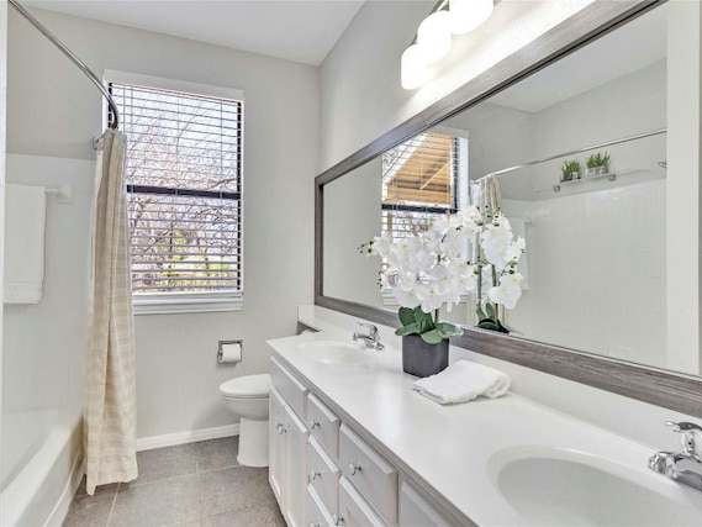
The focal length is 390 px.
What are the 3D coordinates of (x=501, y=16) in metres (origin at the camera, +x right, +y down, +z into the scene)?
(0.49, -0.81, 1.29)

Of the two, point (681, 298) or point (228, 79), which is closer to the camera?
point (681, 298)

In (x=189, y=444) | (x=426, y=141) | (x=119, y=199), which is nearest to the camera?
(x=426, y=141)

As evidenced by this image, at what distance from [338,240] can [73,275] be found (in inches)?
59.3

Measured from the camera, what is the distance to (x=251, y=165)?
2.68 metres

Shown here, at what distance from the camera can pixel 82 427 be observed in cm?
197

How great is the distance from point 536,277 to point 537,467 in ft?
1.82

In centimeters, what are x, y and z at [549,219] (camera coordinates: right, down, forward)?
(58, -13, 116)

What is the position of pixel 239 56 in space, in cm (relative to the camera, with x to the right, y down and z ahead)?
(-77, -144, 265)

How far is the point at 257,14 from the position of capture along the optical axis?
226cm

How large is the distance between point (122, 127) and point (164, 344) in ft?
4.63

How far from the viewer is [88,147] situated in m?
2.20

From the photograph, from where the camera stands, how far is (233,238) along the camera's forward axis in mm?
2642

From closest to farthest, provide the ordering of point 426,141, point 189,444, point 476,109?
point 476,109, point 426,141, point 189,444

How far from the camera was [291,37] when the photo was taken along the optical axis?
2.51 meters

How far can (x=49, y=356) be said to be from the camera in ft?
6.24

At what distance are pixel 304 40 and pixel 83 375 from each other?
2405 mm

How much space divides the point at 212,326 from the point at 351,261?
106cm

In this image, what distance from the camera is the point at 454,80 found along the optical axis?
151 cm

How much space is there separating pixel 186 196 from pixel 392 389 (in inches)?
77.6

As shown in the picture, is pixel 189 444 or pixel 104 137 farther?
pixel 189 444

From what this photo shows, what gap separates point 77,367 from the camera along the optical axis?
1993 millimetres

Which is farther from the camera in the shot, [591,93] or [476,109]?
[476,109]
